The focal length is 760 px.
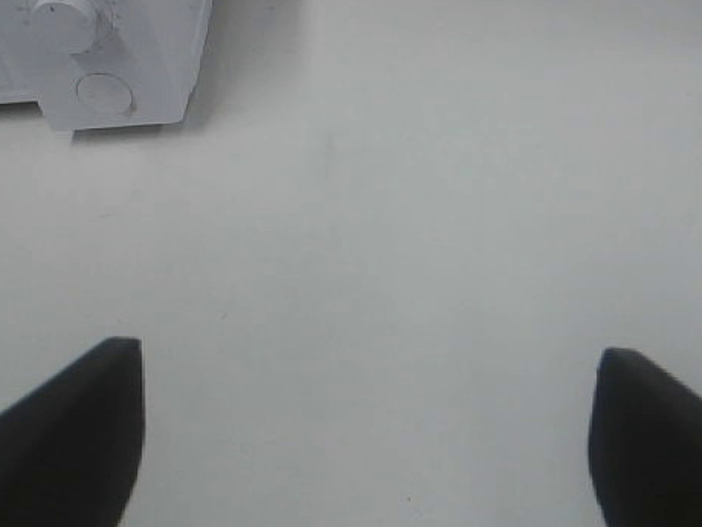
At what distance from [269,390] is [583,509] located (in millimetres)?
158

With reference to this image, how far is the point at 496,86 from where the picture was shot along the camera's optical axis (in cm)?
51.5

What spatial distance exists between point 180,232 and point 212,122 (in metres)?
0.100

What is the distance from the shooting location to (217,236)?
462 millimetres

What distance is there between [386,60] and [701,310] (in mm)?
276

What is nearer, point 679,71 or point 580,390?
point 580,390

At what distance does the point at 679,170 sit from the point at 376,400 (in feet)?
0.762

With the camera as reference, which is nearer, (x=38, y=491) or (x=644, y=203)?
(x=38, y=491)

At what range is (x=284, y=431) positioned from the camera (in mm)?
380

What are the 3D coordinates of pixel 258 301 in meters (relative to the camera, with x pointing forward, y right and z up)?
(0.428, -0.051, -0.021)

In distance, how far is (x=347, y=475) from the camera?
36.3cm

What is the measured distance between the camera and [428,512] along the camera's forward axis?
0.347m

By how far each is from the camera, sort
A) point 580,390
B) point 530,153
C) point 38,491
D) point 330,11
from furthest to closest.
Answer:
point 330,11
point 530,153
point 580,390
point 38,491

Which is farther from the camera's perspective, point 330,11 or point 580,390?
point 330,11

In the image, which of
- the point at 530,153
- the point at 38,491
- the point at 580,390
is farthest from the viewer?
the point at 530,153

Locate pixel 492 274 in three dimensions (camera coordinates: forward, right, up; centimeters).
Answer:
(42.0, 7.8, -0.6)

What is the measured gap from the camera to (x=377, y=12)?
0.583 metres

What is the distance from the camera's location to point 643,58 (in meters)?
0.517

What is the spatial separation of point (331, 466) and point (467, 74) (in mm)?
292

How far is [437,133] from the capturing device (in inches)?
19.41

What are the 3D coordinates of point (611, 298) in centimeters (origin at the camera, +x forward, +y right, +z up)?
(40.2, 13.7, -1.8)

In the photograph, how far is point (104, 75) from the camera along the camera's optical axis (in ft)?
1.591

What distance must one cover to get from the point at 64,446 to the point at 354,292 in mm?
331
